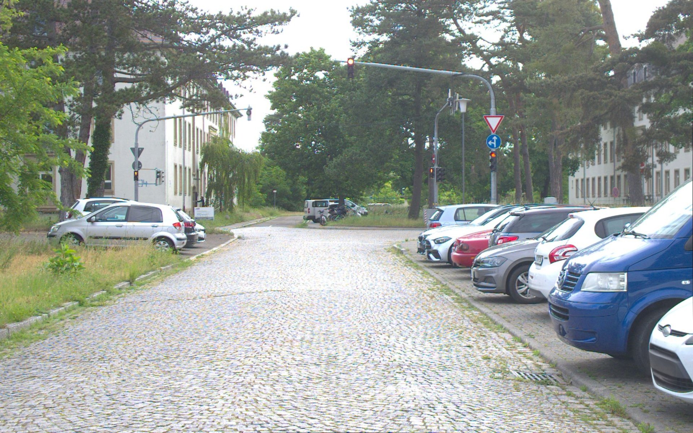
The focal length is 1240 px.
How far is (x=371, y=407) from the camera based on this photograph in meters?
9.46

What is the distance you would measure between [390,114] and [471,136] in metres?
5.35

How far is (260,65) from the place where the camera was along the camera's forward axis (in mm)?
55708

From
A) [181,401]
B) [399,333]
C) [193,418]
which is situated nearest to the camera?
[193,418]

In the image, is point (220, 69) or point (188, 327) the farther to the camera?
point (220, 69)

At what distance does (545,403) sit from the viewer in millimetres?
10212

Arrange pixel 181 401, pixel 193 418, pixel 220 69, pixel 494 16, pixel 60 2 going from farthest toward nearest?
pixel 494 16 → pixel 220 69 → pixel 60 2 → pixel 181 401 → pixel 193 418

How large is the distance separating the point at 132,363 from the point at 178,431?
12.6 feet

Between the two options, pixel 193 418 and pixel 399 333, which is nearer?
pixel 193 418

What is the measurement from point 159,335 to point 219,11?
4558 cm

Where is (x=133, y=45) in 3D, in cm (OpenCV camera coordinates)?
(-900, -708, 5278)

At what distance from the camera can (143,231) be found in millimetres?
33834

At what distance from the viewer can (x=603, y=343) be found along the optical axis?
36.0 feet

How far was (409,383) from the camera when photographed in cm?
1080

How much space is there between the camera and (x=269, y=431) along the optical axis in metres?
8.65

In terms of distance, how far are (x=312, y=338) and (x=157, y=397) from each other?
4.24 m

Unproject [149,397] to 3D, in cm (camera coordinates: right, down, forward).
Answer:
(-151, 143, 962)

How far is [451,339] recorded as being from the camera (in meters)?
14.3

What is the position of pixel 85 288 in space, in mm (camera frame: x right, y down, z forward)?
(-4109, 1200, 19635)

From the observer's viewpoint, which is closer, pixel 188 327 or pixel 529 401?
pixel 529 401

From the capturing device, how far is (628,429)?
9.08 m

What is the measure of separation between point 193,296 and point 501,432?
12.2 meters

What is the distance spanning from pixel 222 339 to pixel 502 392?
13.6 ft
